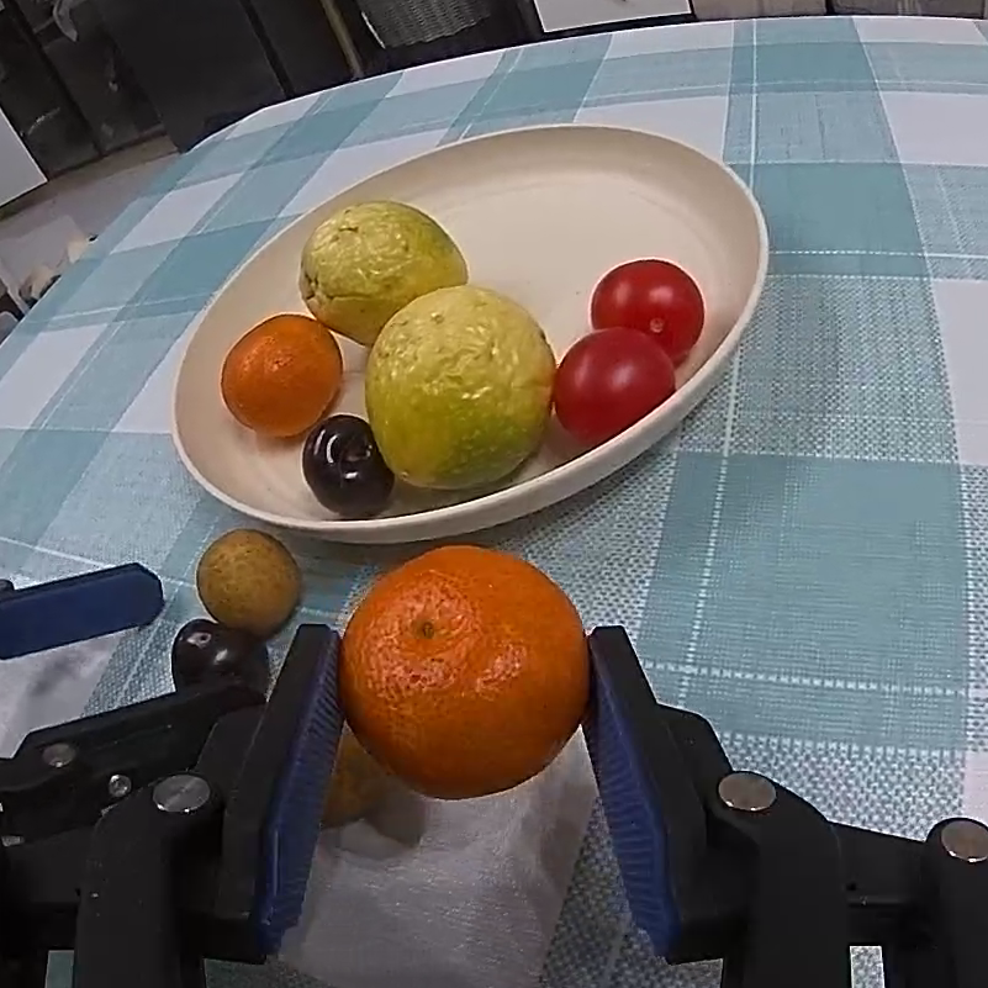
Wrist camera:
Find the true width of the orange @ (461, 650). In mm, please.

Approx. 38 mm.

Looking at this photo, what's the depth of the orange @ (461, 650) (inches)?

Approx. 4.1 in.

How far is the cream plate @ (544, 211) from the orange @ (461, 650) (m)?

Approx. 0.213 m.

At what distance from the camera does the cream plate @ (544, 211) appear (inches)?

Approx. 10.8 in.

